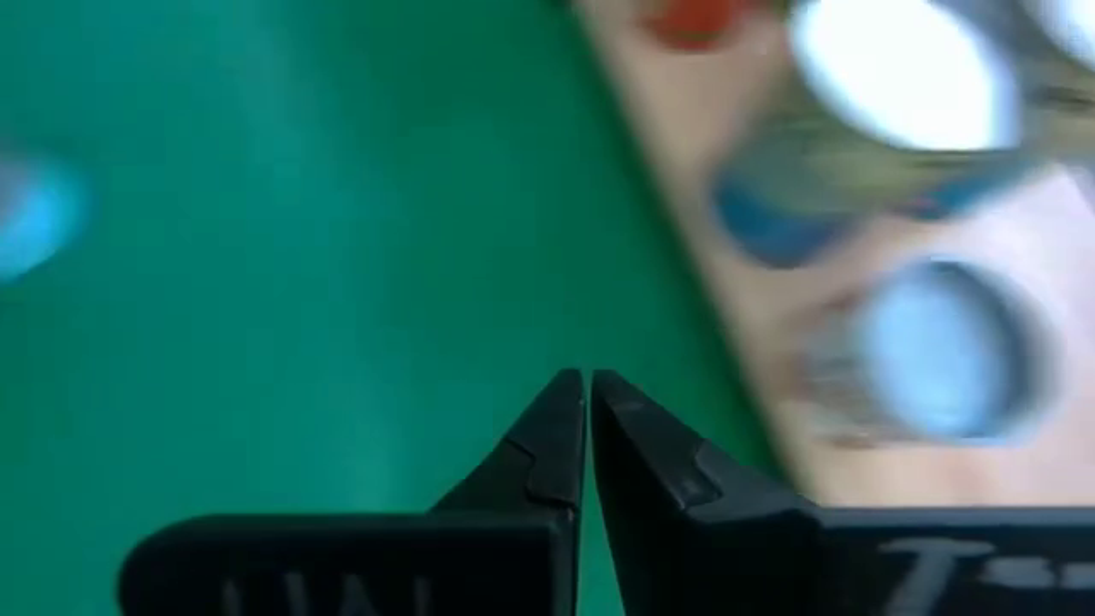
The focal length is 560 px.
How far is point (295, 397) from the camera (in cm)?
25.2
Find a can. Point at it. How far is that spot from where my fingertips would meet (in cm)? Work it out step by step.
Where the fingertips would meet: at (598, 404), depth ≈ 10.9 cm
Can: at (926, 361), depth ≈ 18.2 cm
Ahead = object depth - fingertip depth = 18.2 - 10.9 = 7.3 cm
Right of the fingertips ≈ 11.5 cm
Down from the fingertips ≈ -0.1 cm
Distance = √(ahead² + right² + down²) = √(7.3² + 11.5² + (-0.1)²) = 13.6 cm
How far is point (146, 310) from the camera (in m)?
0.256
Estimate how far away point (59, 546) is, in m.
0.228
